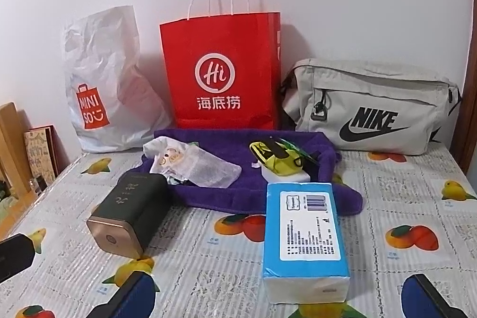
For moving the blue box located at <305, 267> to the purple fuzzy cloth located at <245, 196>, state the direction in the image: up or down.
up
Would a 0.07 m gap between the fingers be wide enough for the blue box located at <305, 267>?
no
Looking at the blue box located at <305, 267>, would the purple fuzzy cloth located at <245, 196> have to come closer to the camera or go farther from it to end up there?
closer
